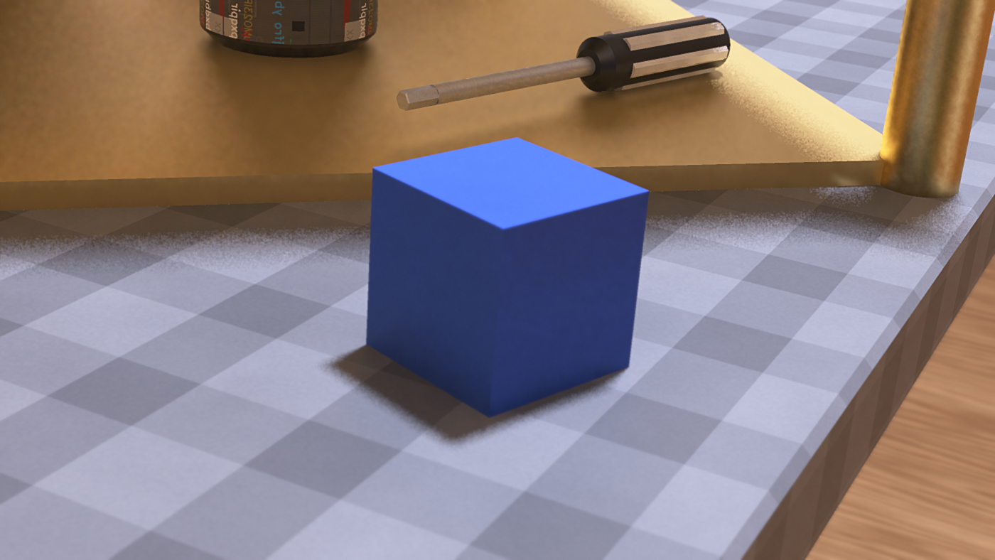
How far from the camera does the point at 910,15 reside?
0.369 metres

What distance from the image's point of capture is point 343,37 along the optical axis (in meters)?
0.435

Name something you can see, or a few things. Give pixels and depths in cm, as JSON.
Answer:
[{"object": "cube", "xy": [504, 271], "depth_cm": 24.6}]

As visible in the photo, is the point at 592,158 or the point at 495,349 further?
the point at 592,158

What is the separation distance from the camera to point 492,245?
24.5 cm

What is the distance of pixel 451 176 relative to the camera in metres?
0.264

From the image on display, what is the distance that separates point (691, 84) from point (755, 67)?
33mm

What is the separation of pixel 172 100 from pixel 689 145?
134 millimetres

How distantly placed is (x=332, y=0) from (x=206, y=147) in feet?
0.294

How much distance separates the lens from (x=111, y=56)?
1.388 feet

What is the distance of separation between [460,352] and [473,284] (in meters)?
0.014

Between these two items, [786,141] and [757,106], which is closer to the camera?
[786,141]

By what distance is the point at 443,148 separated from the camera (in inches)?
14.48

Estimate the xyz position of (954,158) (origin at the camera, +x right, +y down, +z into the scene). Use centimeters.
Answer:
(11.5, -3.0, 37.7)

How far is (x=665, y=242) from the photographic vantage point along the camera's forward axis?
338 millimetres

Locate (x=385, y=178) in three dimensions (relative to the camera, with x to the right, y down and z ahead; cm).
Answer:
(-2.0, -1.8, 26.3)

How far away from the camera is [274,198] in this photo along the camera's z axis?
0.344 meters
